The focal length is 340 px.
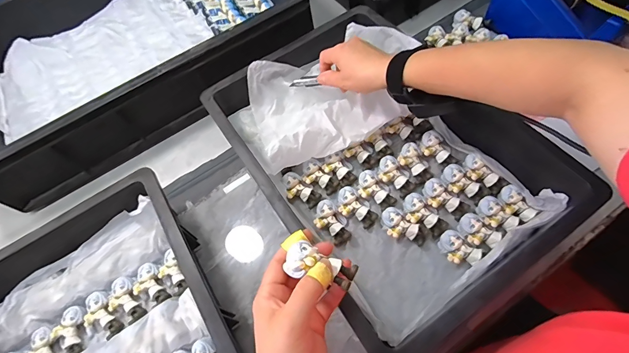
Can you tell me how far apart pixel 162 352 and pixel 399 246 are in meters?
0.315

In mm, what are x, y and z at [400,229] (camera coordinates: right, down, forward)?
(112, 69, 427)

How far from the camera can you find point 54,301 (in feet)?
1.447

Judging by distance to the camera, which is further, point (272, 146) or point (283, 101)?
point (283, 101)

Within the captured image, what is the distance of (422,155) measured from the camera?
48.2 cm

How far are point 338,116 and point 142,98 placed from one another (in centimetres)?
29.7

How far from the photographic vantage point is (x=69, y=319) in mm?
432

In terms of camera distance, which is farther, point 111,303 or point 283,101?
point 283,101

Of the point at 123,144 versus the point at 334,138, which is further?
the point at 123,144

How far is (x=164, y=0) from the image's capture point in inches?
28.62

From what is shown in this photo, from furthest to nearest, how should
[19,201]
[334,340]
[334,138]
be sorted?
[19,201], [334,138], [334,340]

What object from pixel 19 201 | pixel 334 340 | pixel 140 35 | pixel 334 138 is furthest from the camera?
pixel 140 35

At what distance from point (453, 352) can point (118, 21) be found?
83.0cm

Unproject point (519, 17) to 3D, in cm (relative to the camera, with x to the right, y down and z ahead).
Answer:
(32.7, -25.3, 52.9)

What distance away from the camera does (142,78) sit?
1.637 ft

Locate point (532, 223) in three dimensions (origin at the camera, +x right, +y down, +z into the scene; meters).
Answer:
(0.253, 0.055, 0.379)

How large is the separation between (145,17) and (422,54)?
1.980 ft

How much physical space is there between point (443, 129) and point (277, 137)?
0.816 ft

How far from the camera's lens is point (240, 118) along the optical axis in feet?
1.761

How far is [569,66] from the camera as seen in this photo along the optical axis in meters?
0.275

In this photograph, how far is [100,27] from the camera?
69.9 cm

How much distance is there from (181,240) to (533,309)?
52.5cm

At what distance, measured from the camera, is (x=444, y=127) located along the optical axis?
502 mm
